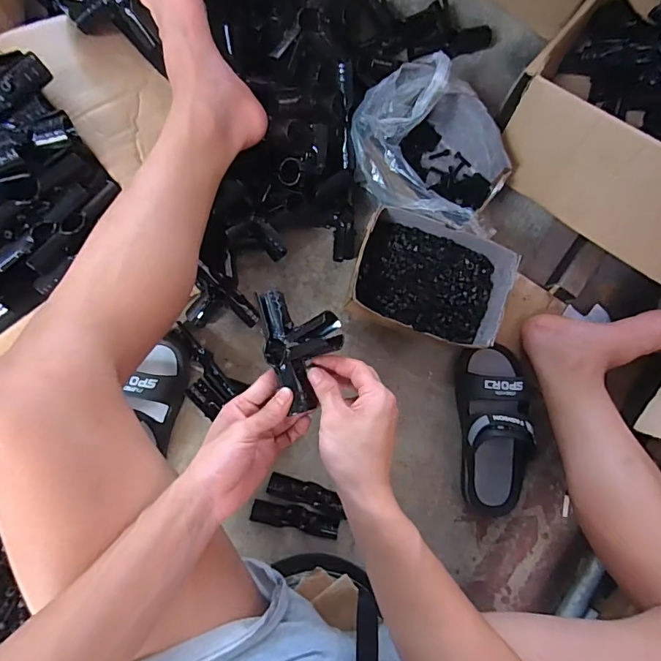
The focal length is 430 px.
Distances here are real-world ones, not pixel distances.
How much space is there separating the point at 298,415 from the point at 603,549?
391 mm

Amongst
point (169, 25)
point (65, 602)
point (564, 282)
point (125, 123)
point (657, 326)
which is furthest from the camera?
point (564, 282)

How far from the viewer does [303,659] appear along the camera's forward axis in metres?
0.403

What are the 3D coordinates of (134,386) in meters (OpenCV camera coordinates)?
(-0.261, 0.074, 0.571)

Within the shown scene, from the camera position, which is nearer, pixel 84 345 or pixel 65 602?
pixel 65 602

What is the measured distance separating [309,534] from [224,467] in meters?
0.313

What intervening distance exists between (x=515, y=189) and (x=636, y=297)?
0.818 feet

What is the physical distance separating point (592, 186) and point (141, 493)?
689 mm

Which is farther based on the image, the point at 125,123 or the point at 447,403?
the point at 447,403

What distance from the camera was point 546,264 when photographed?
70.0cm

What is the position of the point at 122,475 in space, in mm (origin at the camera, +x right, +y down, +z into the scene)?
(-189, 132, 391)

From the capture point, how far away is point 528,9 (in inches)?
27.47

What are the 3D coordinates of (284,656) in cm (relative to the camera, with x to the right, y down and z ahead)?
(-4.3, 30.5, 40.2)

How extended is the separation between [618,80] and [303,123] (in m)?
0.491

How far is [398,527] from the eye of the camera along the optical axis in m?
0.344

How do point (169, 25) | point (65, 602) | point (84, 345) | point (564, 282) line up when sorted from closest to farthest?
1. point (65, 602)
2. point (84, 345)
3. point (169, 25)
4. point (564, 282)

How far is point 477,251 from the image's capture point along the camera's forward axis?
0.607m

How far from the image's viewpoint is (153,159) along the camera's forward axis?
0.466m

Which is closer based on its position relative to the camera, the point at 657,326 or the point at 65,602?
the point at 65,602

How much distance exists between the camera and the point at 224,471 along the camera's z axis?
384mm

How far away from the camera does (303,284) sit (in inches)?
25.88

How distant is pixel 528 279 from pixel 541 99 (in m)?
0.259

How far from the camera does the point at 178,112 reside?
0.478 metres
